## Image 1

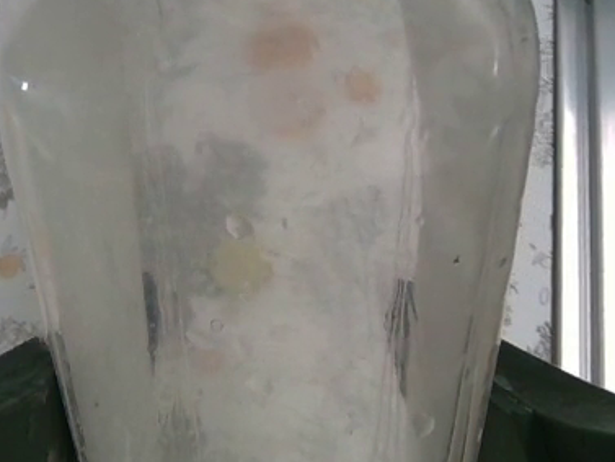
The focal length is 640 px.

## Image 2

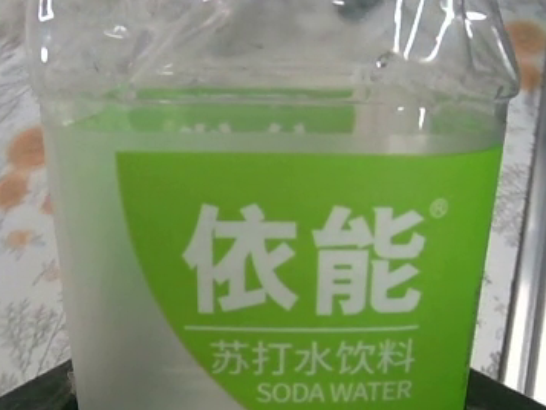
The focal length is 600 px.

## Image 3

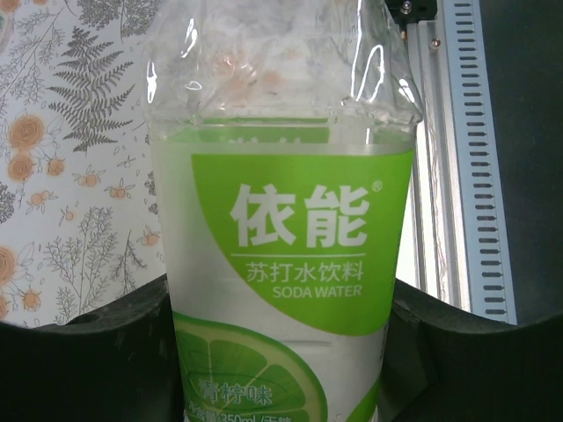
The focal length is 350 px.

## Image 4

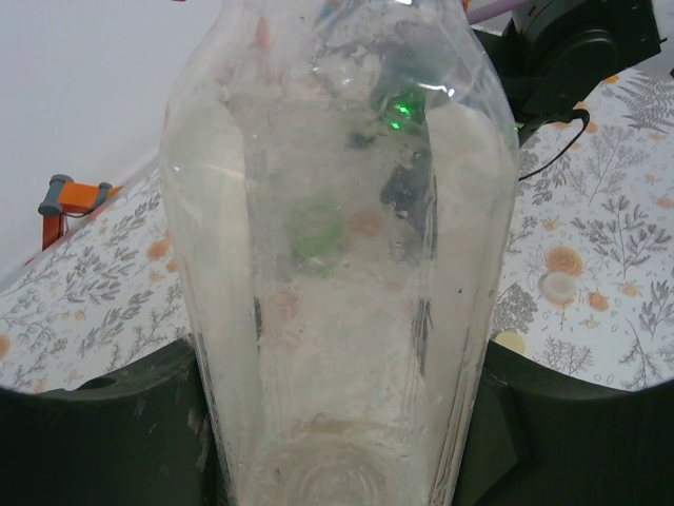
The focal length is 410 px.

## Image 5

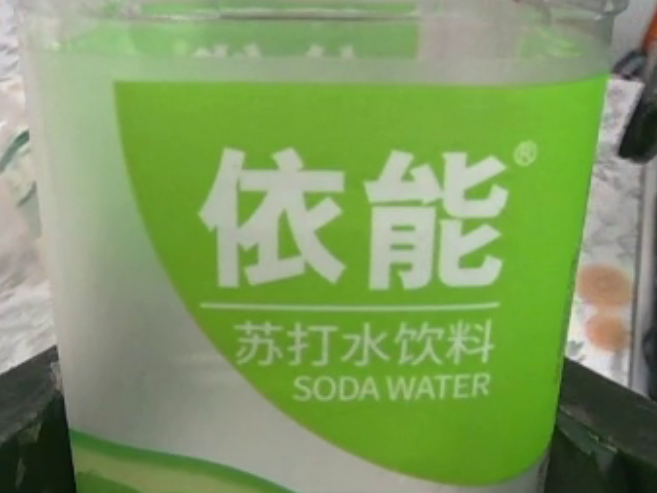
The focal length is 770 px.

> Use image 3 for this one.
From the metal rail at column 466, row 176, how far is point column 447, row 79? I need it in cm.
10.9 centimeters
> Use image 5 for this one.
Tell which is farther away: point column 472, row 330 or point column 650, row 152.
Point column 650, row 152
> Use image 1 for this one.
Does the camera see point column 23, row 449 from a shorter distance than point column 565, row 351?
Yes
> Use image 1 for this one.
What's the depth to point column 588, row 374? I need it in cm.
30.4 centimeters
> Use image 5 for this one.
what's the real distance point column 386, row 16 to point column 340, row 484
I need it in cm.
4.2 centimeters
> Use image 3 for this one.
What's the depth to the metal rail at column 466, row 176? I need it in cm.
34.5 centimeters
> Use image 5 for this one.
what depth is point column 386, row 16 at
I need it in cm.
6.1 centimeters
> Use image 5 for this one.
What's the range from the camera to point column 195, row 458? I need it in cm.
7.1 centimeters
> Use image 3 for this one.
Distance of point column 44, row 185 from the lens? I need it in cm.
36.4 centimeters
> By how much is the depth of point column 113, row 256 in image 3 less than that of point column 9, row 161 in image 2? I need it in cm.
11.9 centimeters
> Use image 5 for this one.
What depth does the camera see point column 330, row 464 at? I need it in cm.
7.1 centimeters
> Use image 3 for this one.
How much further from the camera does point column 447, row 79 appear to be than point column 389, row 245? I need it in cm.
29.7 centimeters
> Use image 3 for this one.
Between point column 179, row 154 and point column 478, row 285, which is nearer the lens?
Point column 179, row 154
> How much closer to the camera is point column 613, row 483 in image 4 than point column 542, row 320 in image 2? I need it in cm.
34.8 centimeters
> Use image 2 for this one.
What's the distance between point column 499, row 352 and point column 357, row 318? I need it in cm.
35.7 centimeters
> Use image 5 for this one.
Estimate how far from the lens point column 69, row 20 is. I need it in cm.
6.2 centimeters
